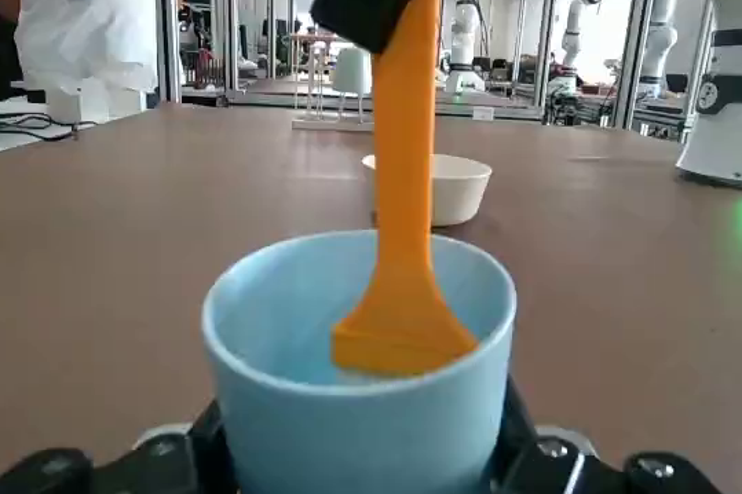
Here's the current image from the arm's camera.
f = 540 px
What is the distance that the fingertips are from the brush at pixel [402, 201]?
I estimate 6.0 centimeters.

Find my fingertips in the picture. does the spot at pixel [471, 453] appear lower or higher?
In the picture, the spot at pixel [471, 453] appears lower than the fingertips.

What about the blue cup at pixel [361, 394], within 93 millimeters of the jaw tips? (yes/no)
yes

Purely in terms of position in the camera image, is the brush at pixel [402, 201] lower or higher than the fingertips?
The brush at pixel [402, 201] is higher in the camera image.

